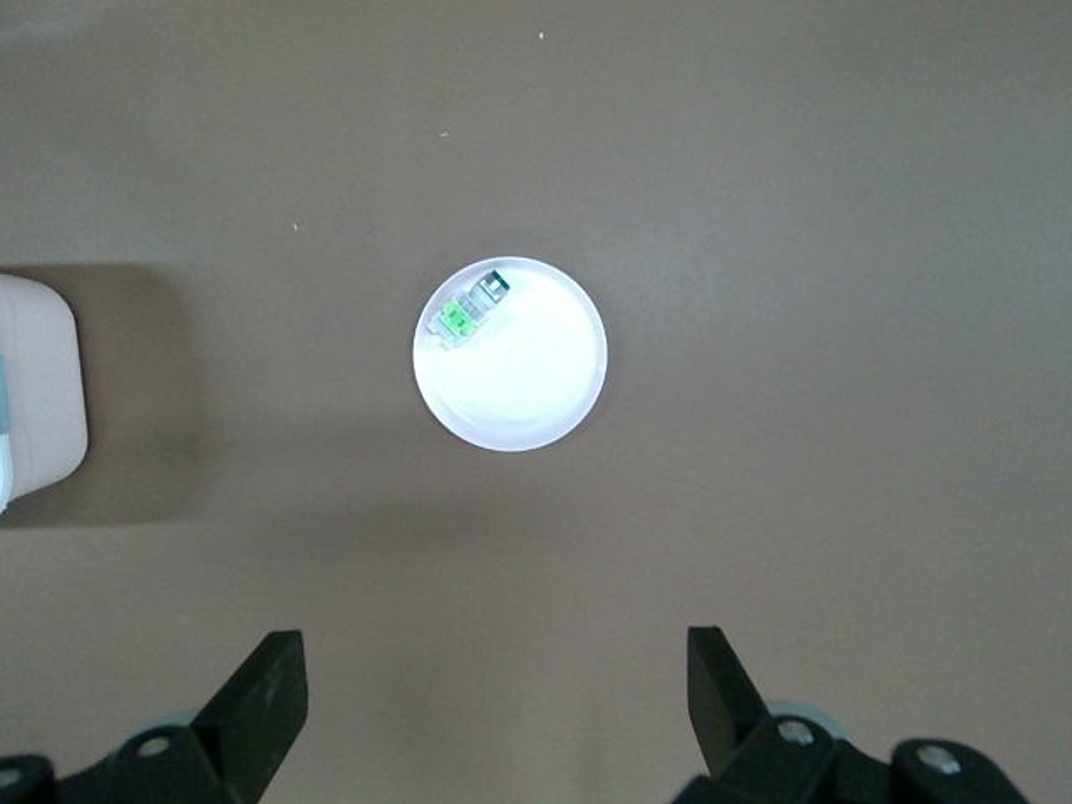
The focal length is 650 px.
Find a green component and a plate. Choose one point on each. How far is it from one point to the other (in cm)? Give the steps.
Green component: at (459, 322), depth ≈ 60.0 cm
Plate: at (523, 381), depth ≈ 63.4 cm
Difference across the image ≈ 7.9 cm
Depth difference = 63.4 − 60.0 = 3.4 cm
Total distance = √(difference across the image² + depth difference²) = √(7.9² + 3.4²) = 8.6 cm
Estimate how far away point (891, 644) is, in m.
0.664
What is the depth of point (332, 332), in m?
0.630
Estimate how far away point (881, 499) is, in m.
0.648
